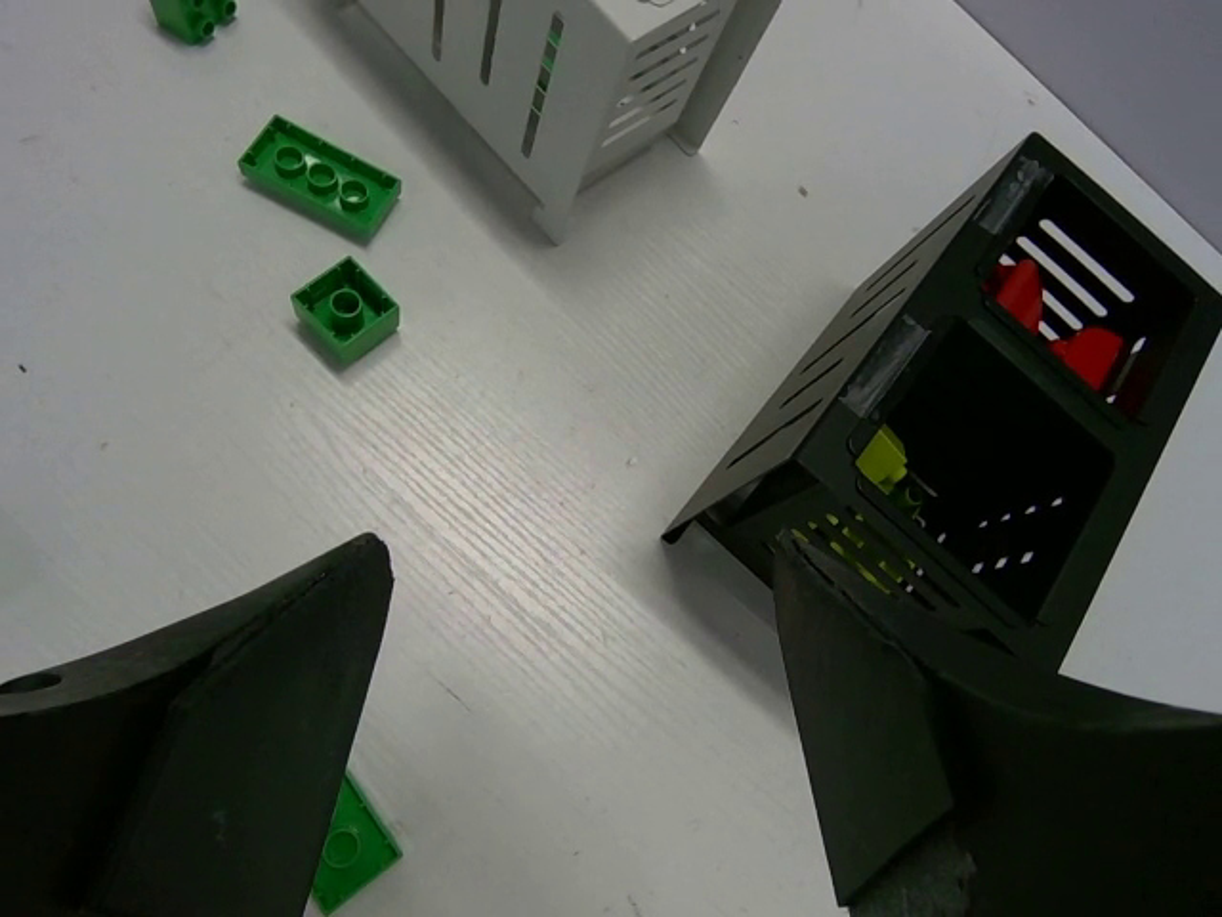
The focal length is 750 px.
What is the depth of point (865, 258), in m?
0.421
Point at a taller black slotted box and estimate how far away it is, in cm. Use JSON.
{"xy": [1028, 405], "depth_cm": 26.5}
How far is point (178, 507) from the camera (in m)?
0.297
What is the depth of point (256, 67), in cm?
35.7
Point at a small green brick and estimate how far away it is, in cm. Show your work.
Location: (346, 310)
Endpoints: (321, 275), (375, 347)
Span in pixels = sqrt((375 - 321)^2 + (347 - 275)^2) = 90 px
Physical span ≈ 3.7 cm
Depth = focal length * physical span / span in pixels = 750 * 3.7 / 90 = 30.8 cm
